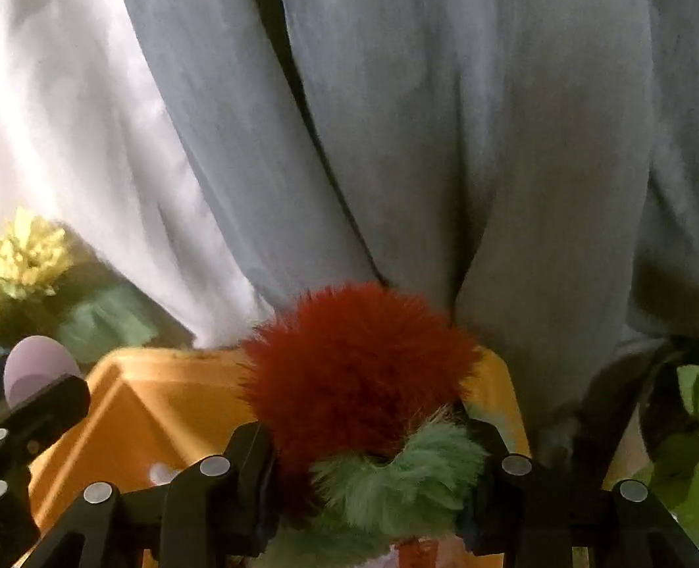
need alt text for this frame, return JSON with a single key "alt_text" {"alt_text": "Black gripper jaws around a fuzzy red and green object above an orange bin, with a grey curtain behind"}
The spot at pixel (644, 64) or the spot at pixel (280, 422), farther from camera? spot at pixel (644, 64)
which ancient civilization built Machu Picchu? Machu Picchu was built by the Inca in the 15th century.
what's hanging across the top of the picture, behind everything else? It's a grey curtain or draped cloth with long folds.
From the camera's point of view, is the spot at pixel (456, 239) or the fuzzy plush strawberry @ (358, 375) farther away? spot at pixel (456, 239)
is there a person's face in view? No, no face in view.
